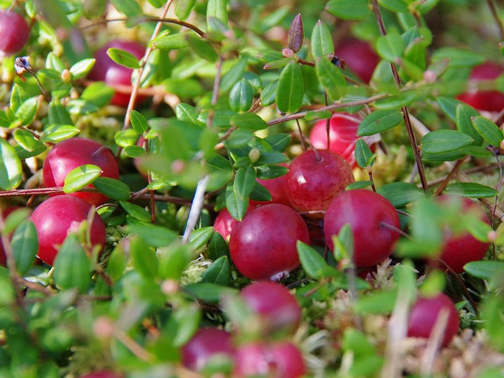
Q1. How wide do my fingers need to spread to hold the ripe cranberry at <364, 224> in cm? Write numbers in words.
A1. one centimetre

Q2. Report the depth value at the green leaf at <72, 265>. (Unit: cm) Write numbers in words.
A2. eleven centimetres

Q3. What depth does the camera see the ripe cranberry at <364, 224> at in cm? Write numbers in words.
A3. twelve centimetres

